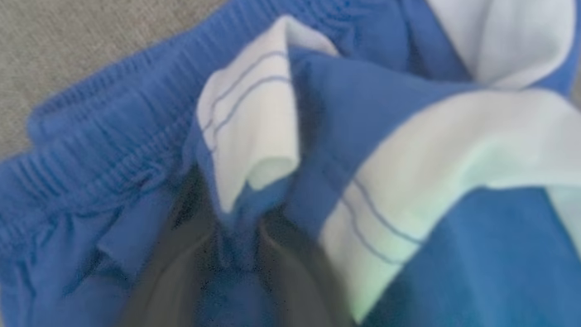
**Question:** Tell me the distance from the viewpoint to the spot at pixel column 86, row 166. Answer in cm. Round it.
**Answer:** 10 cm

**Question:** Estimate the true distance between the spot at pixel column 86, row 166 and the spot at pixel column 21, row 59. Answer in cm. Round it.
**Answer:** 4 cm

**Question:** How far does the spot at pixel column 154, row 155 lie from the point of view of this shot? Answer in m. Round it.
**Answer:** 0.10 m

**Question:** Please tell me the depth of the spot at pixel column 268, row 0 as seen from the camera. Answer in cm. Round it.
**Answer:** 9 cm

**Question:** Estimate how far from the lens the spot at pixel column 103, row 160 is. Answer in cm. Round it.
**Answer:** 10 cm

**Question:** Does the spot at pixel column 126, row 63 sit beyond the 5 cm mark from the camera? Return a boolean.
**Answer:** true

